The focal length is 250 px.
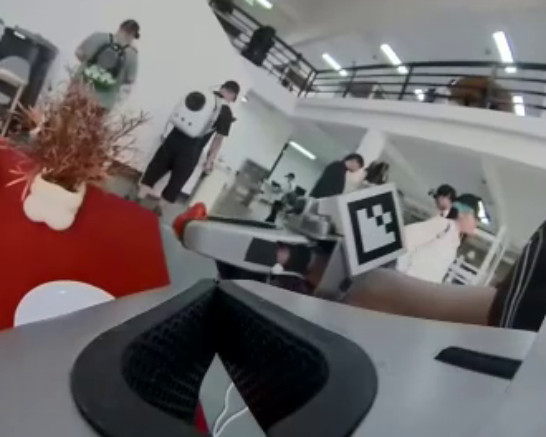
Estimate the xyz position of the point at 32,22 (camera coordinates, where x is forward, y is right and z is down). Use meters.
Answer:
(1.381, -2.620, -2.108)

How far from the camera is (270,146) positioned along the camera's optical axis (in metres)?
5.507

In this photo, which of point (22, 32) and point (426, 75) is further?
point (426, 75)

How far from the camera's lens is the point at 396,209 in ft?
0.772

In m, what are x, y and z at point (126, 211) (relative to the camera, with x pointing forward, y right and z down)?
(0.576, -0.372, -0.006)

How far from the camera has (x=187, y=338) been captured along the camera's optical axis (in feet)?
0.288

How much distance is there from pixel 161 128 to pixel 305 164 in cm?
341.6

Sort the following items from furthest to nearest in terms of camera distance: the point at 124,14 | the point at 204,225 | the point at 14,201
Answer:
1. the point at 124,14
2. the point at 14,201
3. the point at 204,225

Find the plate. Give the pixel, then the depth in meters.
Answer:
(60,303), 0.239 meters

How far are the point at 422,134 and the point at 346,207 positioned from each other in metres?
3.622

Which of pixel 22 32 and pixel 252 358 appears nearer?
pixel 252 358

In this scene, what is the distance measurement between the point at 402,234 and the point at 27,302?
401 mm

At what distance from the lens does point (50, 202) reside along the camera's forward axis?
30.7 cm

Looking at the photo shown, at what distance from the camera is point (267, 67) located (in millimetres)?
4684

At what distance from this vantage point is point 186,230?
20.1 centimetres

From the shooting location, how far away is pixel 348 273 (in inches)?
9.17

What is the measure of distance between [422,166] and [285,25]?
4.207 m

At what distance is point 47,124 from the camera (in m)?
0.255
